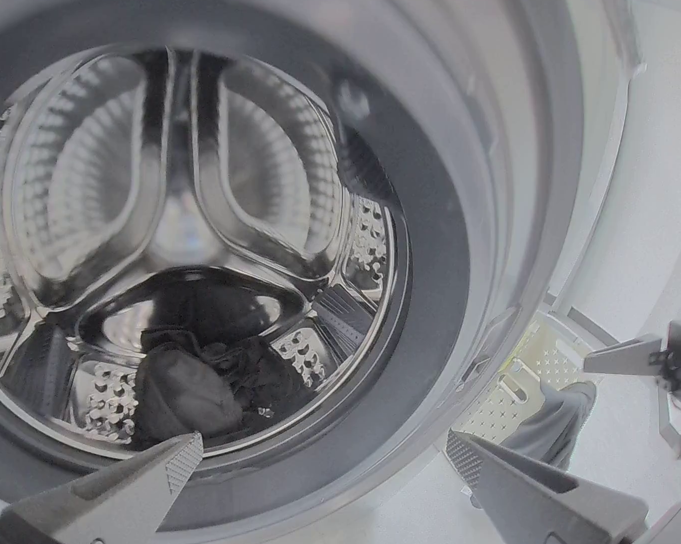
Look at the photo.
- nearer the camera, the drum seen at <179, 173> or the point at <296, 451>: The point at <296, 451>
